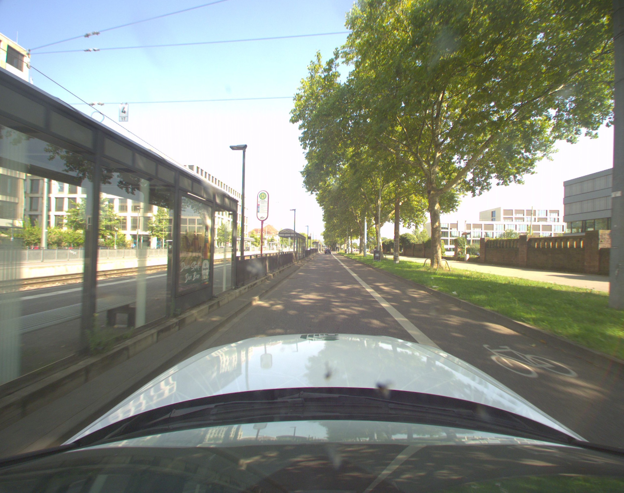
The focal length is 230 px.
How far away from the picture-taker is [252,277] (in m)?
8.32

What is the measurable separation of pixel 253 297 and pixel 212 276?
1.75 metres

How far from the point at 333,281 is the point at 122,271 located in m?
13.3

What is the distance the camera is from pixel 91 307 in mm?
4451

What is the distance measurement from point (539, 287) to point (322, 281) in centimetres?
817

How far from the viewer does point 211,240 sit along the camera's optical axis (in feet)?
17.4

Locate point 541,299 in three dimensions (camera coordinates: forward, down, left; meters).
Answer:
(6.33, 1.44, -6.10)

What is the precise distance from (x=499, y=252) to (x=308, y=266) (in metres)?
17.2

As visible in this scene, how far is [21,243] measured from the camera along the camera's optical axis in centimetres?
2739

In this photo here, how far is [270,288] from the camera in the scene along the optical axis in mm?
8490

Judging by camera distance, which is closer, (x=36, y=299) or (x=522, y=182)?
(x=36, y=299)

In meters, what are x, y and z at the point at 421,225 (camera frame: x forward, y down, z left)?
(40.67, -3.31, -18.24)

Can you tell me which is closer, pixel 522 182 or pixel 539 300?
pixel 539 300

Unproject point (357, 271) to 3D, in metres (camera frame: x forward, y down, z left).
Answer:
(15.39, 1.73, -2.69)

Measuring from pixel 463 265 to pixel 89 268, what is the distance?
26.8 m

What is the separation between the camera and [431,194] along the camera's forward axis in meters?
14.9

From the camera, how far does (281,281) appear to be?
1056 cm

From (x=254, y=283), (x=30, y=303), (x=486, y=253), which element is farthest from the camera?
(x=486, y=253)

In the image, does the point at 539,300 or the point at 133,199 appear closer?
the point at 133,199

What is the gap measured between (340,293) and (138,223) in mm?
55689

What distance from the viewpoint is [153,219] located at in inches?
1900

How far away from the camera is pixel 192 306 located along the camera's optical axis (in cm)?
460

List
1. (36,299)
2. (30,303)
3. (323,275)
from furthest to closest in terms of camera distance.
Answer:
(323,275) > (36,299) > (30,303)
